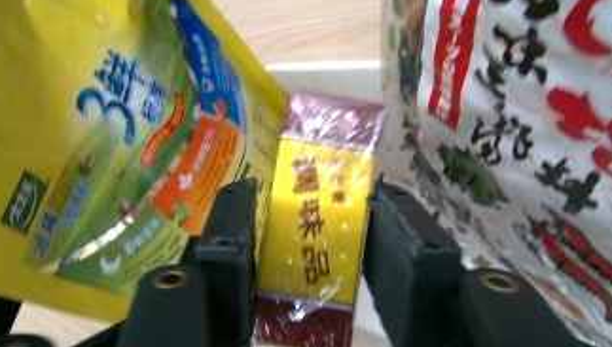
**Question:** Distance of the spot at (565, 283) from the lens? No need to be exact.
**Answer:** 14 centimetres

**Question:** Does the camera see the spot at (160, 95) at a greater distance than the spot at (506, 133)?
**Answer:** Yes

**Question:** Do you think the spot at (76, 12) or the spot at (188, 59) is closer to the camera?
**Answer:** The spot at (76, 12)

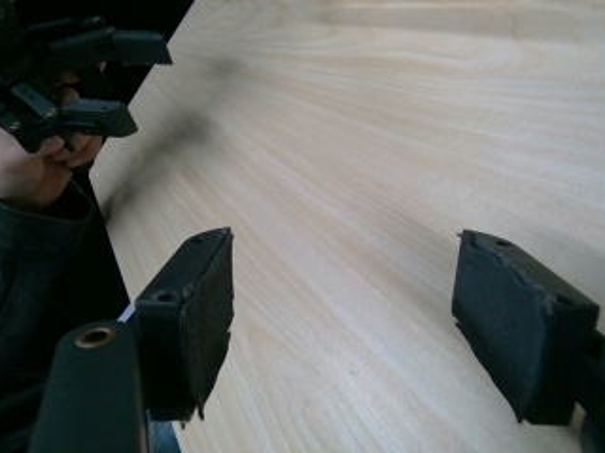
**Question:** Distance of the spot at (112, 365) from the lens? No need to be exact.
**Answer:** 6 centimetres

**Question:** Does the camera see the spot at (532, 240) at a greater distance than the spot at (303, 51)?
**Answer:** No

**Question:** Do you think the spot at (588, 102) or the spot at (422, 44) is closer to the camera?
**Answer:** The spot at (588, 102)

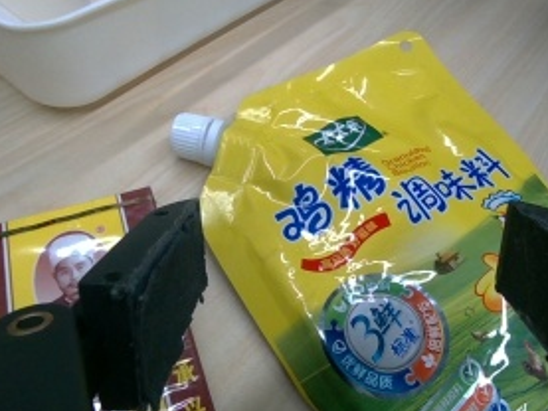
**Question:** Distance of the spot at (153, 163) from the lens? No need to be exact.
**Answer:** 20 centimetres

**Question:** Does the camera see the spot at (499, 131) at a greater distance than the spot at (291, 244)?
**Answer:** Yes

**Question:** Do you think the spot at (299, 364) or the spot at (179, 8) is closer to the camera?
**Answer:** The spot at (299, 364)

